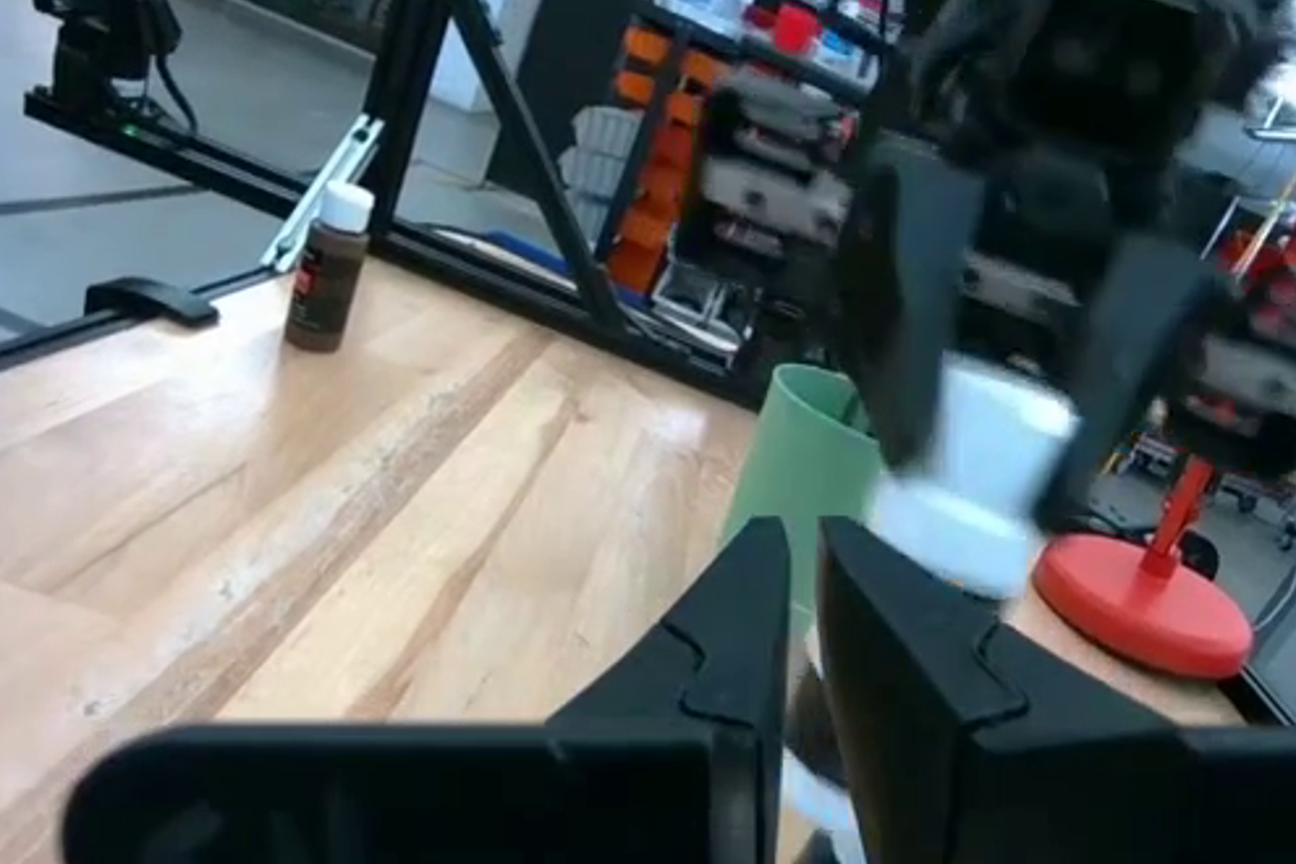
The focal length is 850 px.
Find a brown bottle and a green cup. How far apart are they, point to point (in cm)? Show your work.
Brown bottle: pixel (336, 244), depth ≈ 49.1 cm
Green cup: pixel (812, 456), depth ≈ 38.6 cm
Difference across the image ≈ 28.8 cm
Depth difference = 49.1 − 38.6 = 10.5 cm
Straight-line distance = √(difference across the image² + depth difference²) = √(28.8² + 10.5²) = 30.7 cm
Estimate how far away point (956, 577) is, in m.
0.163
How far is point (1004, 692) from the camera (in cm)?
6.2
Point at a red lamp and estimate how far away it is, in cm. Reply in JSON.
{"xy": [1121, 587], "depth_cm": 59.3}
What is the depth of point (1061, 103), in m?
0.218
